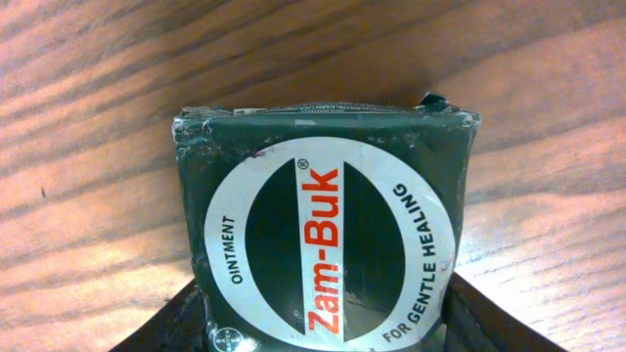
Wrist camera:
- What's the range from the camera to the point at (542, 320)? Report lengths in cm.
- Approx. 10.2 centimetres
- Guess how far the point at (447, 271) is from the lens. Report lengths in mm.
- Approx. 68 millimetres
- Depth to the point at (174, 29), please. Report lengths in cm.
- Approx. 8.3 centimetres
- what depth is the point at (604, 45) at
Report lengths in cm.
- Approx. 7.9 centimetres
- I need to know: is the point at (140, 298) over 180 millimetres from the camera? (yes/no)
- No
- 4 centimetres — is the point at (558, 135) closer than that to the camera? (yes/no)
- No
